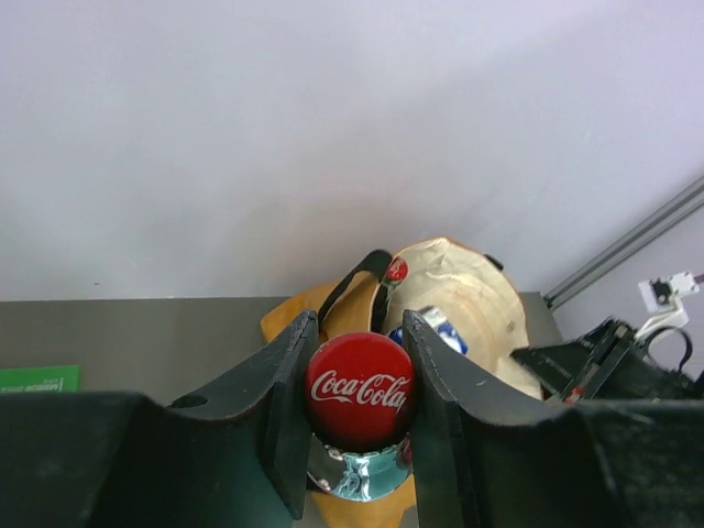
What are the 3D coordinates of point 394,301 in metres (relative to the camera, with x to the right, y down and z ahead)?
(0.039, 0.039, 0.458)

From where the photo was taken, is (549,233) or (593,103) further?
(549,233)

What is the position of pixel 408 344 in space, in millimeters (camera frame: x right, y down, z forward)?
(14, 22, 120)

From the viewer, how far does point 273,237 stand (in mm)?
559

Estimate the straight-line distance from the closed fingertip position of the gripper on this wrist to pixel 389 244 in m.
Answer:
0.493

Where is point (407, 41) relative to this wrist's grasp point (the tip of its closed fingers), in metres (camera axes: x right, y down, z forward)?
(0.043, -0.214, 0.224)

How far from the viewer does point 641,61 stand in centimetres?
44.8

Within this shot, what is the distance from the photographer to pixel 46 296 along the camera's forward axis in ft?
1.808

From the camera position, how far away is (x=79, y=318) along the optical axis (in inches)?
22.03

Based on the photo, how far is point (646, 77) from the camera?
46.9 cm

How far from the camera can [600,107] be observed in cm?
49.2

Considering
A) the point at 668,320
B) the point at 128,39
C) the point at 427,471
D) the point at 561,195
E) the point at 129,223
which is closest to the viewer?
the point at 427,471

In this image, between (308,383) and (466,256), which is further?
(466,256)

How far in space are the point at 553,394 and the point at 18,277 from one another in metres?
0.629

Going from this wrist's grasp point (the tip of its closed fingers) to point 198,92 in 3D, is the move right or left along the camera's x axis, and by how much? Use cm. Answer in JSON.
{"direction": "left", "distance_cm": 13.9}

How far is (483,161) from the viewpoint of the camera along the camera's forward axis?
527 millimetres

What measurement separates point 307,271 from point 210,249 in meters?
0.151

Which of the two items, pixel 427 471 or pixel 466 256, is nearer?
pixel 427 471

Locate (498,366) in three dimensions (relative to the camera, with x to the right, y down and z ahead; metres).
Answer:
(0.163, 0.118, 0.496)

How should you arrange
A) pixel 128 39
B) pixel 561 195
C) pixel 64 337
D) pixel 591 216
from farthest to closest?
pixel 591 216
pixel 561 195
pixel 64 337
pixel 128 39

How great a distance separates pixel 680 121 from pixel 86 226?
0.729 meters

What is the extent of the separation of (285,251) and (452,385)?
1.718 feet

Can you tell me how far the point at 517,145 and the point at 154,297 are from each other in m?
0.527

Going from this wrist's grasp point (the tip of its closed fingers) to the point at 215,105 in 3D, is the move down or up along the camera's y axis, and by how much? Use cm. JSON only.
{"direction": "up", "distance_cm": 16.2}

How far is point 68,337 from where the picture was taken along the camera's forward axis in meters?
0.543

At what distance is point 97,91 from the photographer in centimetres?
34.9

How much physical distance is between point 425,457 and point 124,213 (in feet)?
1.536
